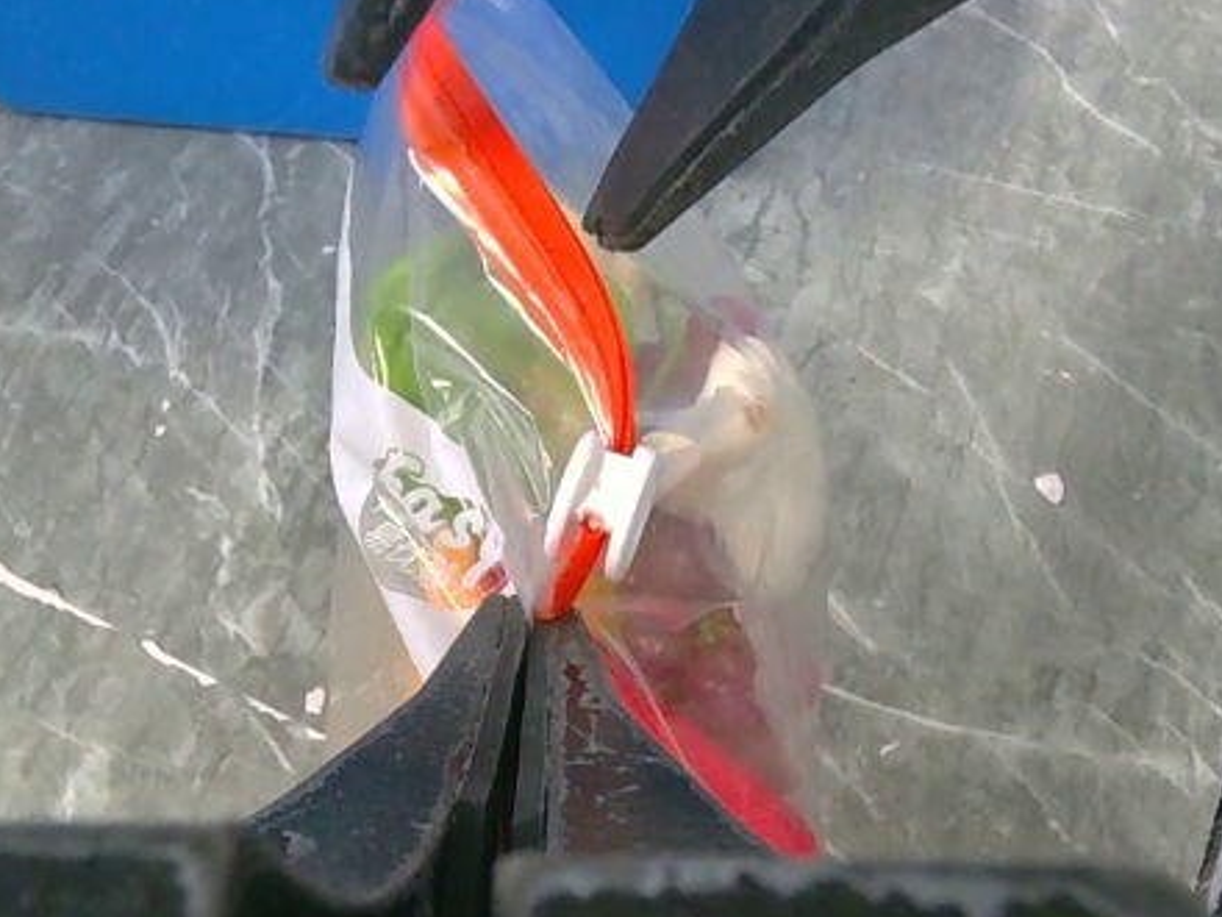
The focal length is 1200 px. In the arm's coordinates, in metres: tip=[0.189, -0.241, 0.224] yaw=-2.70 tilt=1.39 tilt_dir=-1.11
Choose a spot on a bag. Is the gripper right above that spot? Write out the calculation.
Bag: at (576, 420)
Spot straight below the gripper: (536, 626)
Gap right in the picture ≈ 0.007 m
Gap up in the picture ≈ 0.021 m
Picture right, in the arm's axes = (cos(yaw), sin(yaw)) = (cos(-2.70), sin(-2.70)) = (-0.904, -0.427)
Picture up, in the arm's axes = (-sin(yaw), cos(yaw)) = (0.427, -0.904)
Move = gap right * picture right + gap up * picture up = 0.007 * (-0.904, -0.427) + 0.021 * (0.427, -0.904) = (0.003, -0.022) m
New position = tip + move = (0.189, -0.241) + (0.003, -0.022) = (0.192, -0.263) m
Length of the move = sqrt(0.003^2 + (-0.022)^2) = 0.022 m
Lined up (within 0.02 m)? 0.022 >= 0.02, so no
